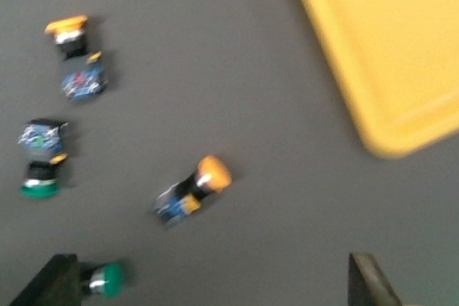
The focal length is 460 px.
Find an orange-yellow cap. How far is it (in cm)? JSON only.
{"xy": [214, 176], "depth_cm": 48.3}
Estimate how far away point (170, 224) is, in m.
0.52
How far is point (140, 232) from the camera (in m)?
0.53
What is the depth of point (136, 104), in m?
0.49
